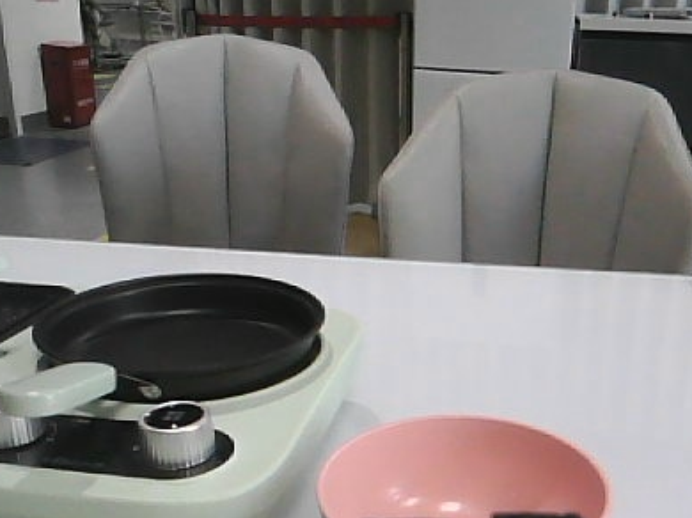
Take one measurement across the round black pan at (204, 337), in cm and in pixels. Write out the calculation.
Actual size ≈ 15.4 cm
Edges: (34, 337), (316, 337)
Size in pixels = 316 - 34 = 282 px
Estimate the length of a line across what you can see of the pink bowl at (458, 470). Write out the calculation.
Actual size ≈ 12.8 cm
Edges: (320, 482), (607, 498)
Size in pixels = √((607 - 320)² + (498 - 482)²) = 287 px
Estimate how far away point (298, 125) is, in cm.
171.9
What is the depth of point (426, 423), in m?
0.442
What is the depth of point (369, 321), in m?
0.746
